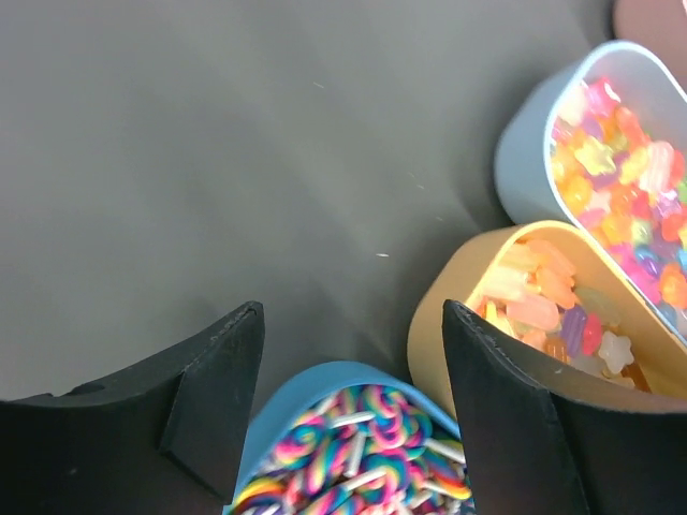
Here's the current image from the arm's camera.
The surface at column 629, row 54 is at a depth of 20.6 centimetres.
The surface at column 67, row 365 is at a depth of 16.1 centimetres.
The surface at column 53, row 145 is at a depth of 16.1 centimetres.
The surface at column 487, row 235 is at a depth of 19.4 centimetres.
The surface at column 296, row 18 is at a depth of 19.3 centimetres.
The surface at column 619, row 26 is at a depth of 24.7 centimetres.
